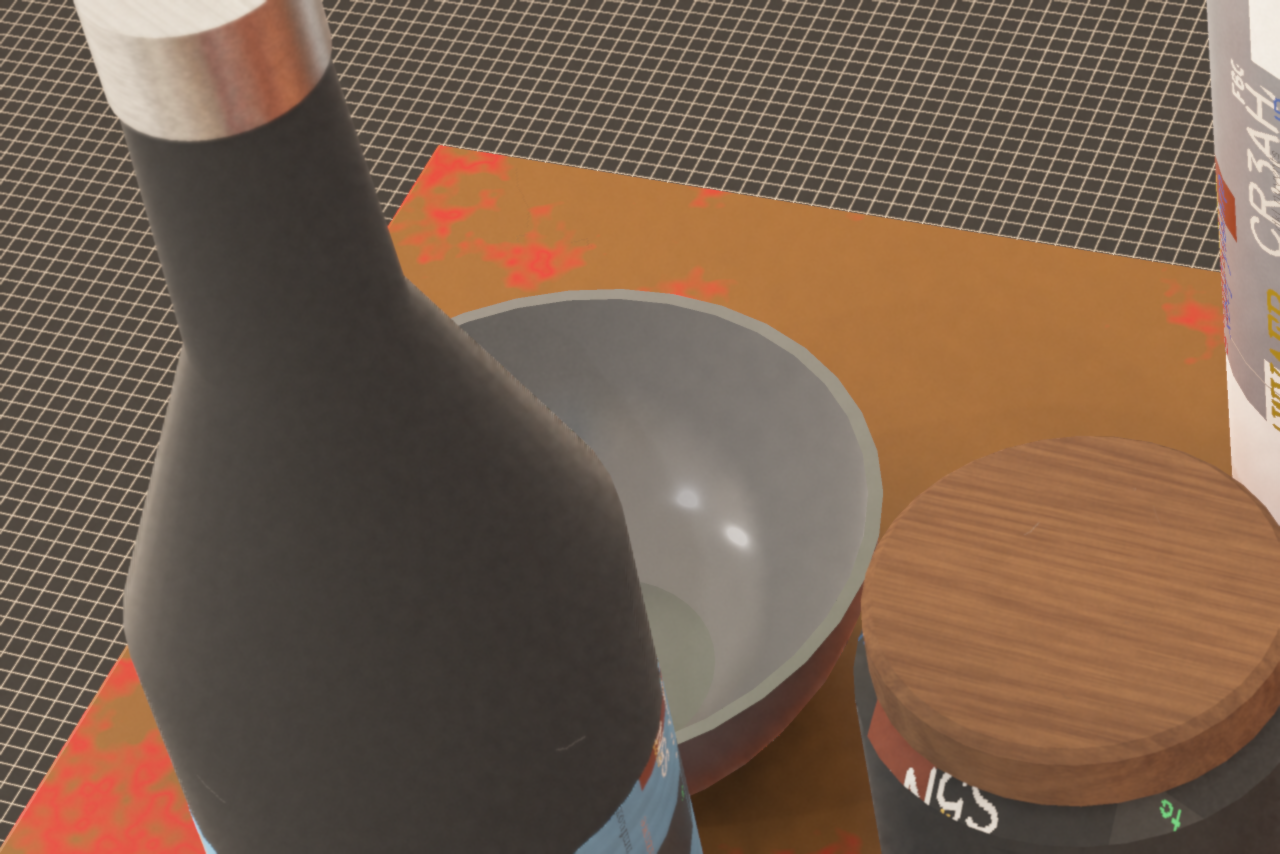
Distance of pixel (303, 818) relative to the jar seen at (1075, 658)?
Answer:
Straight line: 0.155 m.
Using depth, how far is pixel (534, 15) from pixel (313, 509)?
Answer:
roughly 1.728 m
The jar seen at (1075, 658) — depth?
Answer:
It's roughly 0.615 m from the lens.
Need to know the nearer one: pixel (534, 15) or pixel (303, 818).
Answer:
Pixel (303, 818), it seems.
which of pixel (991, 575) and pixel (983, 447) does the camera see from farther away
Answer:
Pixel (983, 447), by depth.
What's the depth of pixel (425, 41) in this frame?
Answer:
Looks like 2.202 m.
Can you tell how far pixel (359, 322) is from the camera?
Answer:
The depth is 0.486 m.
What depth does the camera see pixel (313, 509) at?
Answer:
Roughly 0.495 m from the viewpoint.
